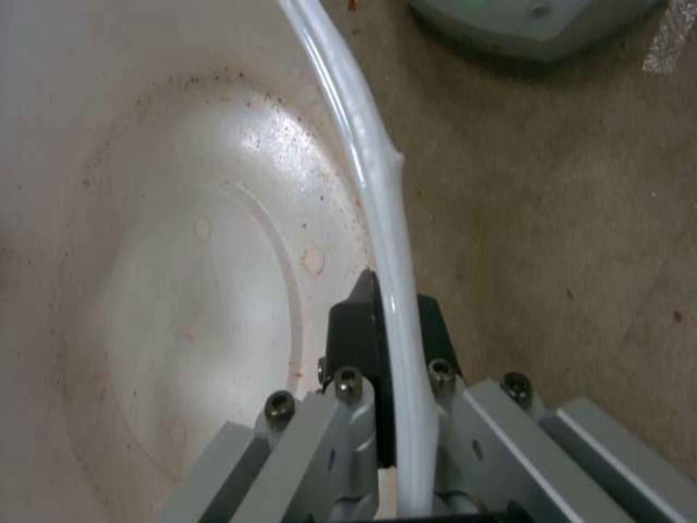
Question: How much distance separates the camera from the point at x=599, y=57?
Answer: about 613 millimeters

Question: How distant is the point at x=568, y=301 from the point at x=599, y=57?
Answer: about 327 millimeters

Question: Could you estimate how far the point at x=470, y=250 is from the camera?
Answer: about 703 millimeters

Question: Please tell me the depth of the point at x=587, y=99 as seen from the camera.
Answer: about 622 millimeters

Question: Please estimate how far the point at x=443, y=59 lies from the point at x=587, y=99.
Answer: about 262 millimeters

Question: Quick one: the point at x=631, y=120 or the point at x=443, y=59, which is farther out from the camera?
Answer: the point at x=443, y=59

Question: what is distance of the point at x=645, y=126 to the camera
Answer: about 594 millimeters

Question: Report the depth value at the point at x=568, y=301.
Answer: about 643 millimeters

